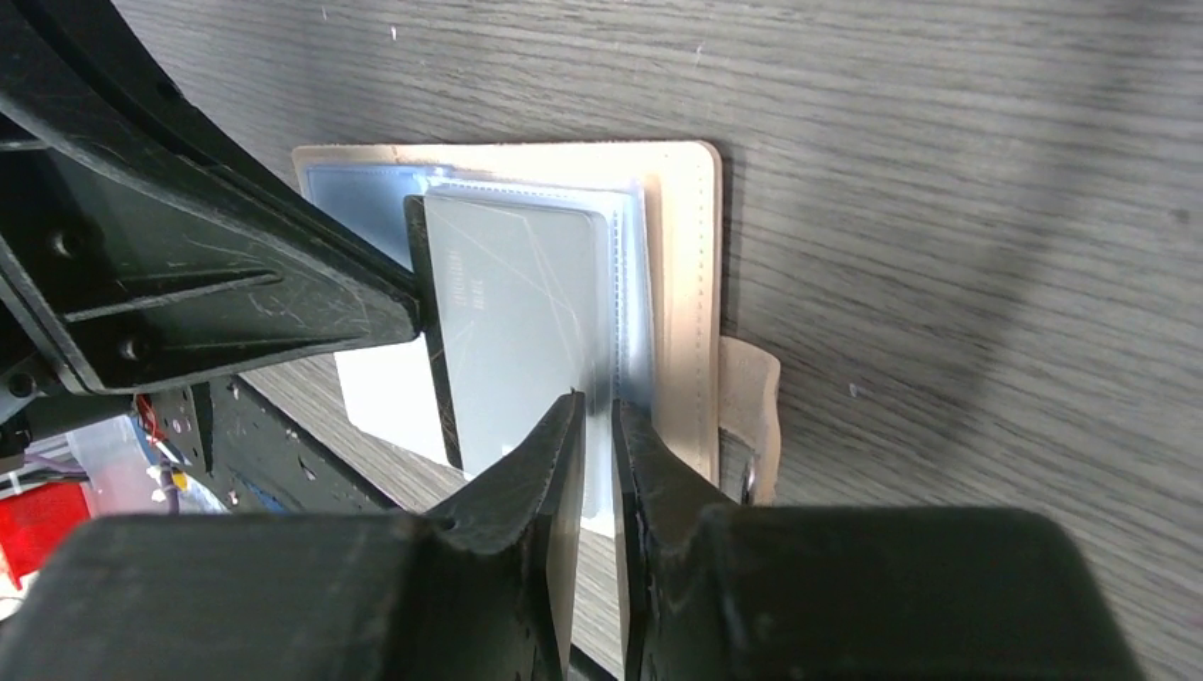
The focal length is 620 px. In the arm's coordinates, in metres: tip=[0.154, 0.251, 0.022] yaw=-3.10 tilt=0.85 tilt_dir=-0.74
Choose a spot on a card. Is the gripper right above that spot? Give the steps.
Card: at (518, 312)
Where the gripper would land: (605, 405)
Error right in the picture ~ -0.025 m
Error up in the picture ~ 0.020 m
Picture right, in the arm's axes = (cos(yaw), sin(yaw)) = (cos(-3.10), sin(-3.10)) = (-0.999, -0.042)
Picture up, in the arm's axes = (-sin(yaw), cos(yaw)) = (0.042, -0.999)
Move = error right * picture right + error up * picture up = -0.025 * (-0.999, -0.042) + 0.020 * (0.042, -0.999) = (0.026, -0.019) m
Goal = tip + move = (0.154, 0.251) + (0.026, -0.019) = (0.180, 0.232) m
Distance to move = sqrt(0.026**2 + (-0.019)**2) = 0.032 m
Lined up (within 0.02 m)? 0.032 >= 0.02, so no
